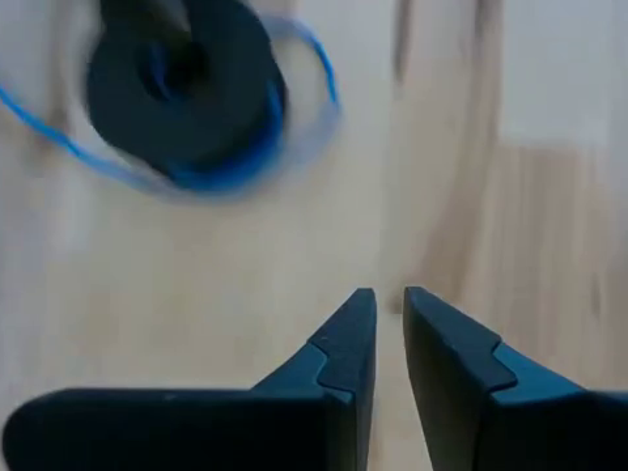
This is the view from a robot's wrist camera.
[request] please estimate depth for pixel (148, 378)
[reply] 0.168 m or so.
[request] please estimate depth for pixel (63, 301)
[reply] 0.174 m or so.
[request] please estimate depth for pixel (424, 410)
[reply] 0.085 m or so.
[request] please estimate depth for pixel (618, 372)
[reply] 0.152 m or so.
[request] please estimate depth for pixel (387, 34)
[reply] 0.174 m or so.
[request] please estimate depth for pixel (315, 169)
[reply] 0.171 m or so.
